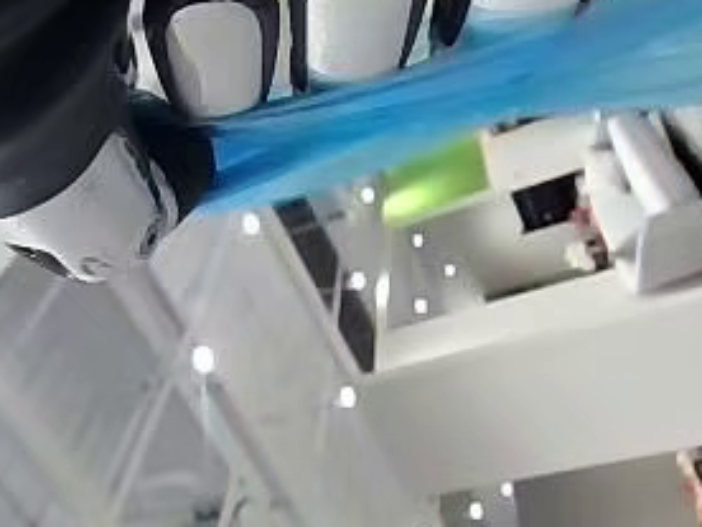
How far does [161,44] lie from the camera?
0.09m

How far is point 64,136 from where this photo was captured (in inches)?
2.95

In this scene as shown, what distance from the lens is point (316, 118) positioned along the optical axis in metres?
0.10

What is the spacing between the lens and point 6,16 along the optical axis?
5.4 centimetres

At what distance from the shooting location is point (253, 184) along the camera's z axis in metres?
0.11

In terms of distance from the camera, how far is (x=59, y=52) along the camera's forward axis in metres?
0.07

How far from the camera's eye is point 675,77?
109mm
